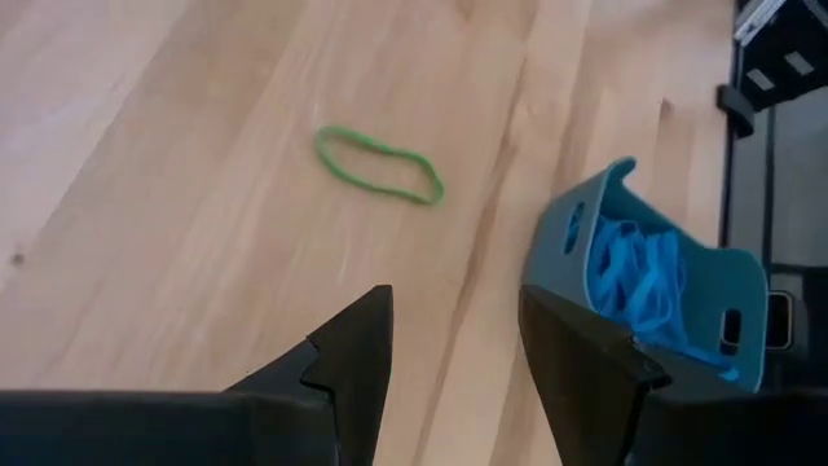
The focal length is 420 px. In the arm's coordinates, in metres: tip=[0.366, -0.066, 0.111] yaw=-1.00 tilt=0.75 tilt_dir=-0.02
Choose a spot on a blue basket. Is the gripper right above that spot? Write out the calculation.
Blue basket: at (726, 273)
Where the gripper would land: (332, 327)
Offset right in the image ≈ 0.259 m
Offset up in the image ≈ 0.038 m
Image right, in the arm's axes = (cos(yaw), sin(yaw)) = (cos(-1.00), sin(-1.00)) = (0.540, -0.841)
Image up, in the arm's axes = (-sin(yaw), cos(yaw)) = (0.841, 0.540)
Move = offset right × image right + offset up × image up = 0.259 × (0.540, -0.841) + 0.038 × (0.841, 0.540) = (0.172, -0.197) m
Target = tip + move = (0.366, -0.066) + (0.172, -0.197) = (0.538, -0.263) m
Length of the move = √(0.172² + (-0.197)²) = 0.262 m
Lined up (within 0.02 m)? 0.262 ≥ 0.02, so no
